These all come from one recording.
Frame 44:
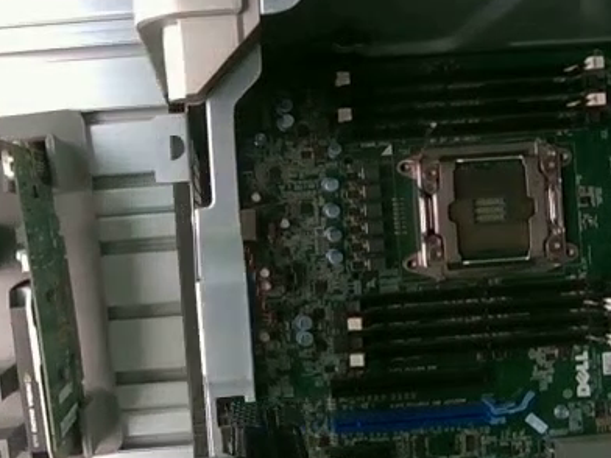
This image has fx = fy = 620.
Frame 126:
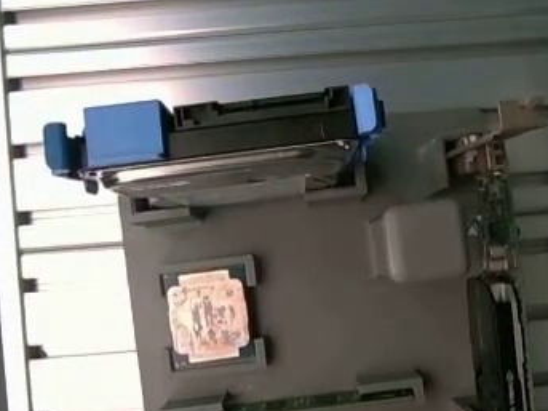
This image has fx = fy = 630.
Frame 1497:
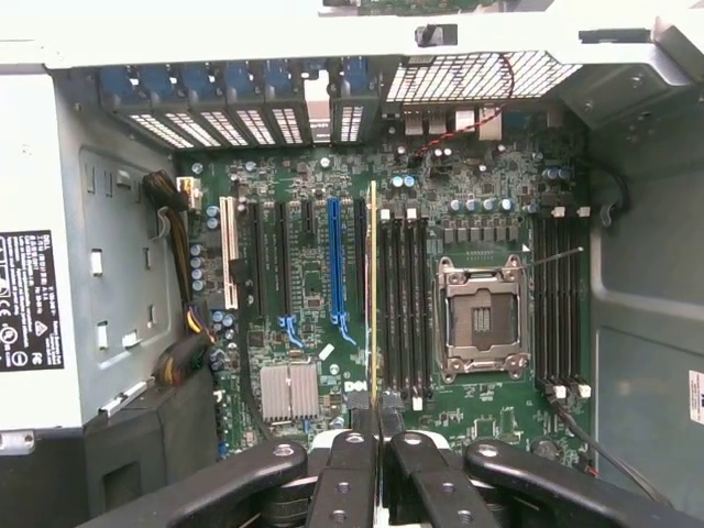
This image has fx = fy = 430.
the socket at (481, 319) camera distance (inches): 14
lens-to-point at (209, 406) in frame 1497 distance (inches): 12
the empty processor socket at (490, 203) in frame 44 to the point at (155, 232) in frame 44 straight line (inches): 8
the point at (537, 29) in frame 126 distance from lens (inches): 15
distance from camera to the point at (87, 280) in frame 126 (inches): 15
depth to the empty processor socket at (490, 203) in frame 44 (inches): 14
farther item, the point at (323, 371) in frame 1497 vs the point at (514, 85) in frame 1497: point at (323, 371) in frame 1497
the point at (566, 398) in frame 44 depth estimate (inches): 15
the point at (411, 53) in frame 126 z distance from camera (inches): 15
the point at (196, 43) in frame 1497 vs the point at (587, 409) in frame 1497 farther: point at (587, 409) in frame 1497
